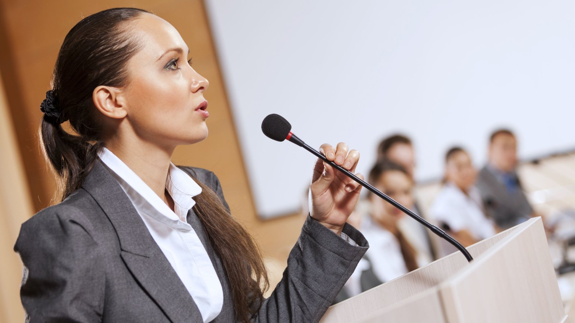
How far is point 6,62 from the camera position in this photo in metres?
3.93

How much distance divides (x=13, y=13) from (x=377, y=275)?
3.40 metres

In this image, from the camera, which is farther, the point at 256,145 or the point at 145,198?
the point at 256,145

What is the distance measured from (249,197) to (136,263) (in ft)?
9.61

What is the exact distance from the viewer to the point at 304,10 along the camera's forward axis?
12.0 ft

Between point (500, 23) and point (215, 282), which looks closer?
point (215, 282)

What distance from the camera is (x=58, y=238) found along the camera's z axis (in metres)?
0.72

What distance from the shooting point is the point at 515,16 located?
3463mm

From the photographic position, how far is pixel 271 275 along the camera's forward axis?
2.25m

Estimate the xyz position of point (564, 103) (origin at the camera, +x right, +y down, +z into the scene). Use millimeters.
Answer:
(1881, -392, 3404)

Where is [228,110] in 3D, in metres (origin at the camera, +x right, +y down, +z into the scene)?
(-0.44, -0.38, 3.75)

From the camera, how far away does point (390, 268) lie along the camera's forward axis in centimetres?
263

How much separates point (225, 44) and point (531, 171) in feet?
7.72

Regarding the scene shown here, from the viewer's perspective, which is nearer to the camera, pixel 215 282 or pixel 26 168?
pixel 215 282

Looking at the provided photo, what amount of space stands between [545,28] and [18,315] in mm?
3865

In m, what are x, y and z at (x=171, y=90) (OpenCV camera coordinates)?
(-0.21, -0.13, 0.92)

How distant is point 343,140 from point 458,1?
126cm

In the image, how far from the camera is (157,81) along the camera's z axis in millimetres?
917

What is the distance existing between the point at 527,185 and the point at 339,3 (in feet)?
6.04

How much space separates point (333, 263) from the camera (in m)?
0.91

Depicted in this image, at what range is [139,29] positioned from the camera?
0.95 metres
